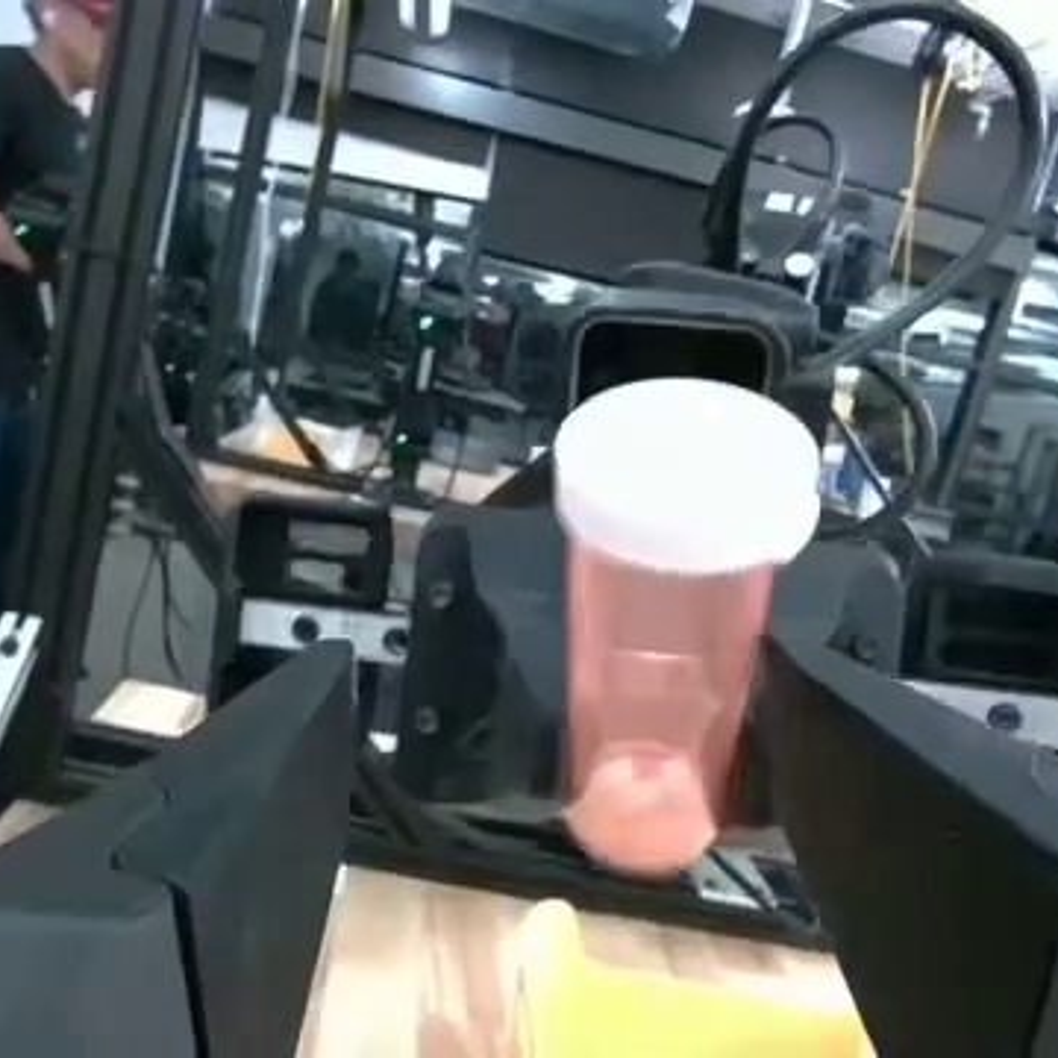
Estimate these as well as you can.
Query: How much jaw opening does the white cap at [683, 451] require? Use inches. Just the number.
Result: 1.0
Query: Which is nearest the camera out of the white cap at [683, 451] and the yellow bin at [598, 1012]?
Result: white cap
